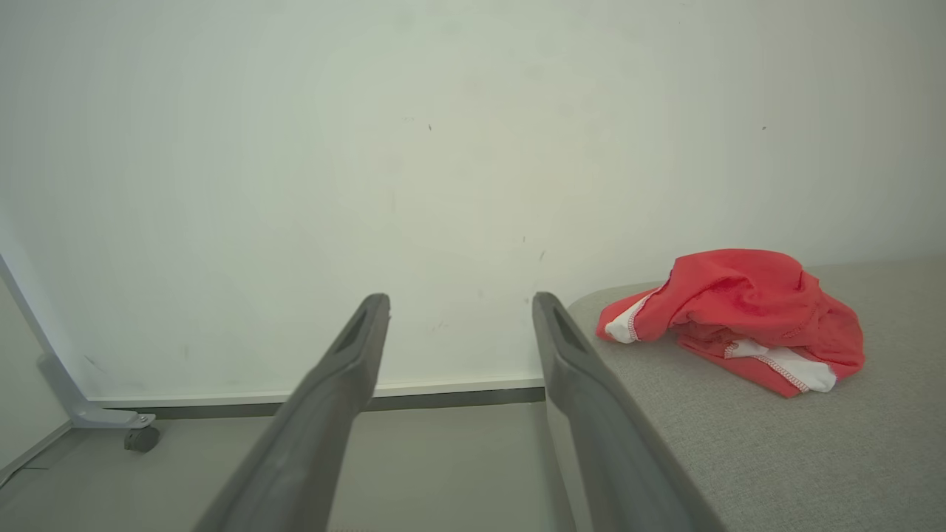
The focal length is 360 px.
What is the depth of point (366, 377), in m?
0.086
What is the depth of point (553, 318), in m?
0.096
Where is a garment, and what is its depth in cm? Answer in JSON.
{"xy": [743, 305], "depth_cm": 31.3}
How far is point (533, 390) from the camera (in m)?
0.799
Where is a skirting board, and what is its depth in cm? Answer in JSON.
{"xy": [441, 386], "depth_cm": 80.2}
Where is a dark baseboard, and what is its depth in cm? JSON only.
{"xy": [484, 397], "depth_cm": 80.8}
